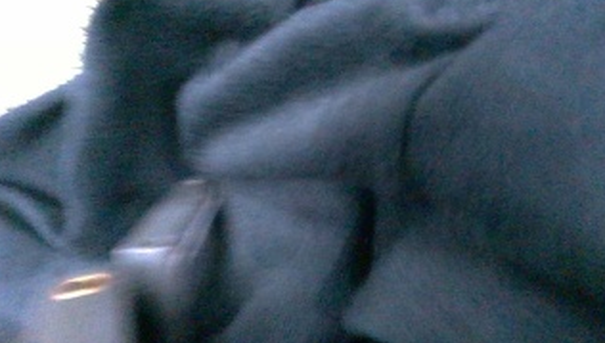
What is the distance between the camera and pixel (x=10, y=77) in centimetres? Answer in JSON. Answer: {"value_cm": 13.6}
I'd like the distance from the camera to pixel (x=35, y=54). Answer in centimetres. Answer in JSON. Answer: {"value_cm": 13.6}
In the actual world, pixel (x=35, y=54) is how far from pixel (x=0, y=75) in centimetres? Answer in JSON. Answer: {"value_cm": 1.4}
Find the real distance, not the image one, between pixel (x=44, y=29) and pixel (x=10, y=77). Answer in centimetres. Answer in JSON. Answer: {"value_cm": 1.9}
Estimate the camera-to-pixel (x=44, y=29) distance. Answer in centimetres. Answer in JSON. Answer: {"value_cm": 13.5}
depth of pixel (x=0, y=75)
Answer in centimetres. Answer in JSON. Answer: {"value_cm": 13.7}
